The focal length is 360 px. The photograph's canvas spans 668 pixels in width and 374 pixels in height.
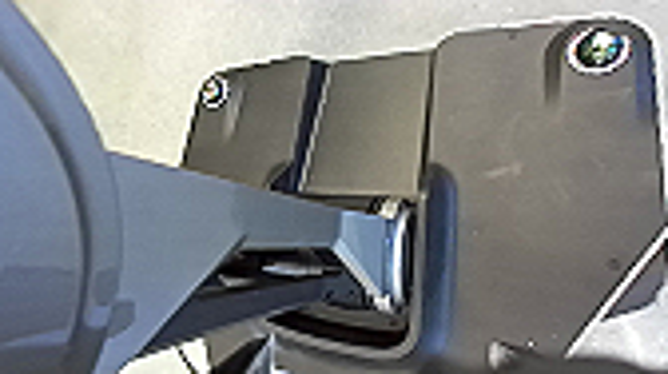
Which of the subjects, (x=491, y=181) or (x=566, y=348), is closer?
(x=566, y=348)

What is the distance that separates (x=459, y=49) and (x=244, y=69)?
0.350 metres

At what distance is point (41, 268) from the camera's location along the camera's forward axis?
0.092 meters

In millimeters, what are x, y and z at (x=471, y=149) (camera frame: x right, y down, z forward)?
(160, -44, 415)

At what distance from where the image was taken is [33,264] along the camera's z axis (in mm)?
90

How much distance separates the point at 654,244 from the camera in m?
0.325

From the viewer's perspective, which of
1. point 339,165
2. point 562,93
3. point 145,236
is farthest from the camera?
point 339,165

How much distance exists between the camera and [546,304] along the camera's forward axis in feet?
1.140

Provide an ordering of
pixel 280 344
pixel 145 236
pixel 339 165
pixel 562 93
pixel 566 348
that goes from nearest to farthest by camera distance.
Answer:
pixel 145 236
pixel 566 348
pixel 562 93
pixel 280 344
pixel 339 165

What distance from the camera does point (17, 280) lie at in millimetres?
88

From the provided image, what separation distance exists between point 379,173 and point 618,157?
10.07 inches

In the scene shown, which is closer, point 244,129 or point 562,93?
point 562,93

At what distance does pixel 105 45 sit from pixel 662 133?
4.841 feet

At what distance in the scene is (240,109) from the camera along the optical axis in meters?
0.595

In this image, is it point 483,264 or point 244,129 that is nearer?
point 483,264

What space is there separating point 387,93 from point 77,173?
0.481 metres

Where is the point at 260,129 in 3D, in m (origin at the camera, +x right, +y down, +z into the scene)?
(-0.113, -0.091, 0.563)

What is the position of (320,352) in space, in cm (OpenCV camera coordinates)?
(-1.4, 18.3, 39.7)

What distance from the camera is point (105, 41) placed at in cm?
123.2

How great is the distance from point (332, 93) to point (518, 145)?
0.294m

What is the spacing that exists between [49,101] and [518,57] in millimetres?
461

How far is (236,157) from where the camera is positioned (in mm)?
567

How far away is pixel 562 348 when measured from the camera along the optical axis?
33.3cm
